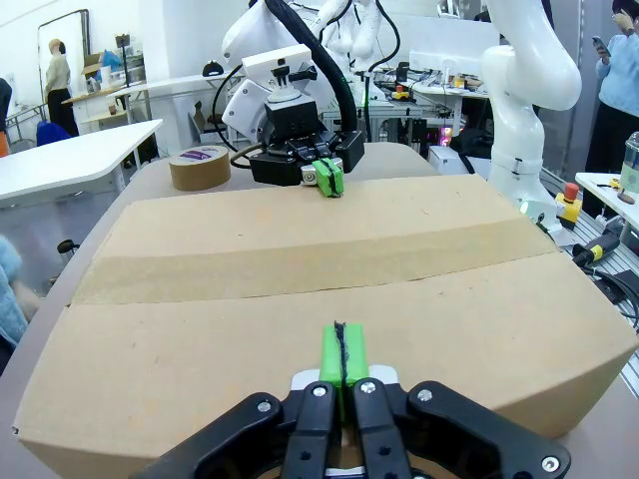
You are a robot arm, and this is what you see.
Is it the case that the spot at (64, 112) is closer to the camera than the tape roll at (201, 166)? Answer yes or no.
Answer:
No.
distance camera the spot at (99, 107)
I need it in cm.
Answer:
About 318.0 cm.
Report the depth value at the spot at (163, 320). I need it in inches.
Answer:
About 7.2 in.
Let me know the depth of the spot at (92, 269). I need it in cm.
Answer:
About 22.3 cm.
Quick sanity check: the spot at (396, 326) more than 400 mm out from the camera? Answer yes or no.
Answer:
No.
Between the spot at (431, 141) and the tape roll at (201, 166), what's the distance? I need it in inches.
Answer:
About 79.4 in.
